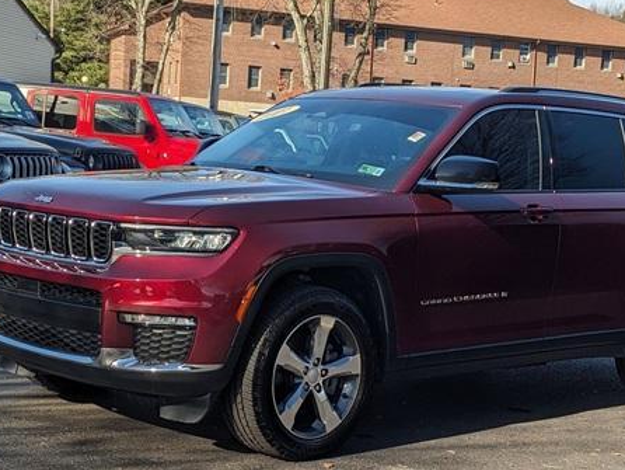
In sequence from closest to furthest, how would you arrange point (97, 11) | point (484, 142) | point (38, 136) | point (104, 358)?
point (104, 358) < point (484, 142) < point (38, 136) < point (97, 11)

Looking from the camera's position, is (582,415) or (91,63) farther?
(91,63)

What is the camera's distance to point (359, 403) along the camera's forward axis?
17.8 ft

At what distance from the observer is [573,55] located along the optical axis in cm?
7008

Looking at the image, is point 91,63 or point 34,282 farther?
point 91,63

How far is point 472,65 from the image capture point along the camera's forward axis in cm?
6810

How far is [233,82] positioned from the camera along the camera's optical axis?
64106mm

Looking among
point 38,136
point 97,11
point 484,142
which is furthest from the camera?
point 97,11

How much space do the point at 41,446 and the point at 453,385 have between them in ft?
10.2

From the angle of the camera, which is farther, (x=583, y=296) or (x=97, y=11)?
(x=97, y=11)

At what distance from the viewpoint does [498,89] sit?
6.50m

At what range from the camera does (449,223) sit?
18.9 ft

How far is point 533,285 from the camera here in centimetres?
623

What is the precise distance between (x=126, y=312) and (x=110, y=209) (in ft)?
1.56

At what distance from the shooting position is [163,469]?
16.5 ft

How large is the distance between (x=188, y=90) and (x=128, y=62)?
6.57m

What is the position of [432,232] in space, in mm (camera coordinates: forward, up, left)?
(5680, 15, -616)

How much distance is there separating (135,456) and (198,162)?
200 centimetres

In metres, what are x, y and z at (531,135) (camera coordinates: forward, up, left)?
(6.46, 0.58, -1.28)

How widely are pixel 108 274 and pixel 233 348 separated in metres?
0.64

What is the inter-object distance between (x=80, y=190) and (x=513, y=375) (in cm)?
383

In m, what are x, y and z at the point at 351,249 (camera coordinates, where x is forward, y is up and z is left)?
(5.34, -0.07, -0.19)

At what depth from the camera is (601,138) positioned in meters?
6.92
